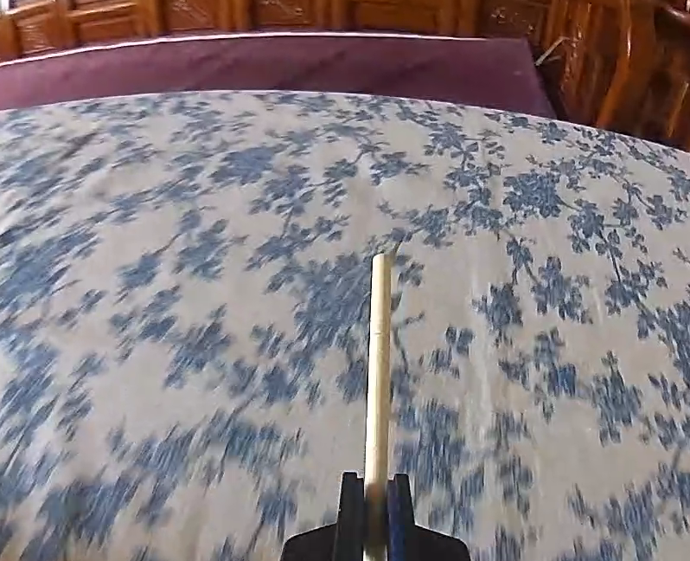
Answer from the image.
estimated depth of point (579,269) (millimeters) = 336
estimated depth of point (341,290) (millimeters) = 321
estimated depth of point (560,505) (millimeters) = 218
